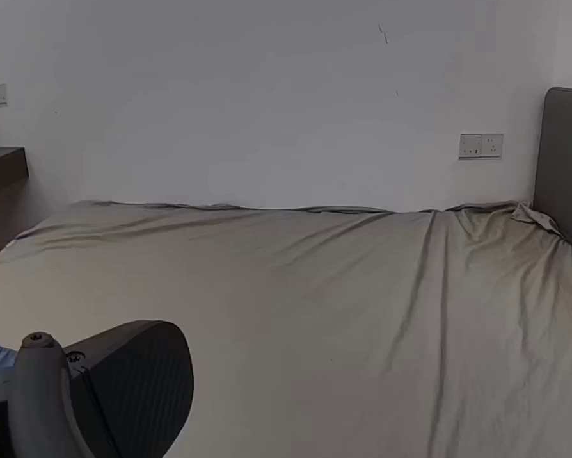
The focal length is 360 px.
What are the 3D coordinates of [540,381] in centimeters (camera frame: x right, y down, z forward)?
(44.3, 31.5, 53.5)

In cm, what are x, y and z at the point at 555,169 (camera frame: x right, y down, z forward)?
(93.2, -17.9, 101.5)

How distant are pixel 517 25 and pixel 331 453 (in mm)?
1383

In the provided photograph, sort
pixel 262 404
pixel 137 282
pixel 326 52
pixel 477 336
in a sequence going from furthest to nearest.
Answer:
pixel 326 52
pixel 137 282
pixel 477 336
pixel 262 404

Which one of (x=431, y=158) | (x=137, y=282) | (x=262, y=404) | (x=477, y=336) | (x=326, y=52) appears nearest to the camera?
(x=262, y=404)

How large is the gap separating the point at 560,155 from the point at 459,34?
1.867 feet

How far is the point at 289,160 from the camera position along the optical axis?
1298 millimetres

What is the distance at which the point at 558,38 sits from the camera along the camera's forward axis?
0.95 m

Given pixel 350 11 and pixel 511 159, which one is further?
pixel 511 159

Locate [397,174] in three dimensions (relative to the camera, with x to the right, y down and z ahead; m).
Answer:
(0.403, -0.195, 1.268)

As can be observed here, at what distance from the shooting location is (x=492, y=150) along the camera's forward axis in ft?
3.86

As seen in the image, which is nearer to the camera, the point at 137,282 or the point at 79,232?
the point at 137,282

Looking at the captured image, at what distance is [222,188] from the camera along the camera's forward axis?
1380 mm

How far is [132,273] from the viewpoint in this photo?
101.5 centimetres

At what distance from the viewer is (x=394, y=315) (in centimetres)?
79.3

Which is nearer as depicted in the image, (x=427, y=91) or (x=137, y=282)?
(x=137, y=282)

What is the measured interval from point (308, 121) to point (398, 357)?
84.8cm

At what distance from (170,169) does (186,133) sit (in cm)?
15.9

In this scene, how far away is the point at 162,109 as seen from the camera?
1.28 m

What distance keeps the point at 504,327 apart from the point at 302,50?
102.8 cm

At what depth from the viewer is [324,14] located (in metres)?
1.06

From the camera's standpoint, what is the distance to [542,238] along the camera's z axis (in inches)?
39.23

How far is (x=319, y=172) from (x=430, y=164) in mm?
410
